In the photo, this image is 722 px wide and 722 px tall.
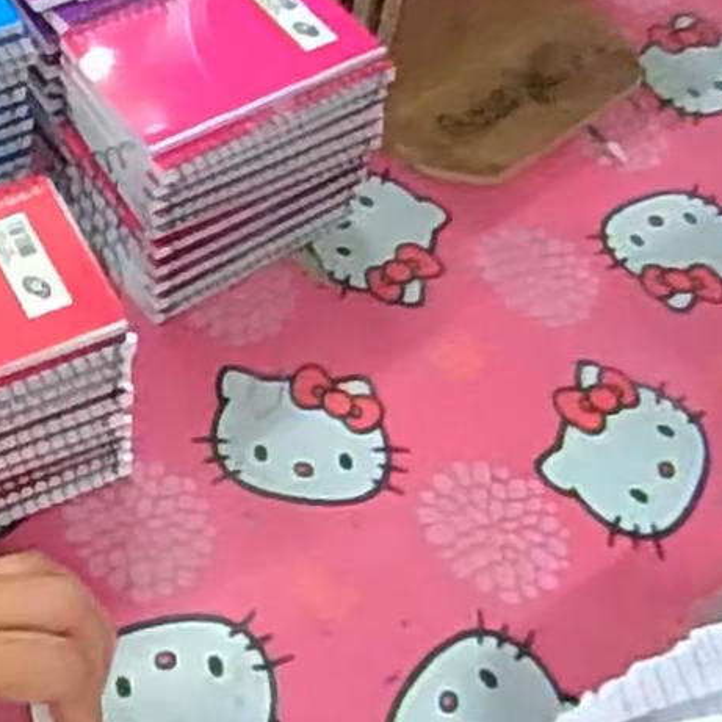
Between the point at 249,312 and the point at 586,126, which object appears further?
the point at 586,126

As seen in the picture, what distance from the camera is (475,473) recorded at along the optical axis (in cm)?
58.9

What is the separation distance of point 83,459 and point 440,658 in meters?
0.171

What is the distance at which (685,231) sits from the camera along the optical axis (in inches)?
27.45

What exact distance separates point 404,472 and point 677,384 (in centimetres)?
14.9

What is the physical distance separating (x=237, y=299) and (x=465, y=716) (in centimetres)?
22.2

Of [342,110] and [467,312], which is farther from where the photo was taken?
[467,312]

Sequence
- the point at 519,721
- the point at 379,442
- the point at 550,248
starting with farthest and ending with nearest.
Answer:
the point at 550,248
the point at 379,442
the point at 519,721

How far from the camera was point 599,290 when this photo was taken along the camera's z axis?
66.2 cm

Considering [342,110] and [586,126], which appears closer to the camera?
[342,110]

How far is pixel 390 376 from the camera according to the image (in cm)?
60.7

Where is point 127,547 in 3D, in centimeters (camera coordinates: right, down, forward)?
(-10.2, 8.1, 53.7)

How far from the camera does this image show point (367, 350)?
0.614 metres

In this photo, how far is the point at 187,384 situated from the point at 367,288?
0.112 meters

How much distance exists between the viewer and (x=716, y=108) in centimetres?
75.9

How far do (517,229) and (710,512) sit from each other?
0.174 metres

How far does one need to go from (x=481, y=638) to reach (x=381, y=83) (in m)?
0.250

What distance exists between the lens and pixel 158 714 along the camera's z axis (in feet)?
1.651

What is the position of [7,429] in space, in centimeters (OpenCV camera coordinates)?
(-13.9, 2.8, 47.4)

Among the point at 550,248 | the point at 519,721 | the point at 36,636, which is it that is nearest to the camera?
the point at 36,636

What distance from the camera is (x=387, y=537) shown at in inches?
22.31

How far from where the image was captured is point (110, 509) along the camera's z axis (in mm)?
546

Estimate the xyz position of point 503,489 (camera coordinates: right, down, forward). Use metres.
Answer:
(0.064, 0.057, 0.588)
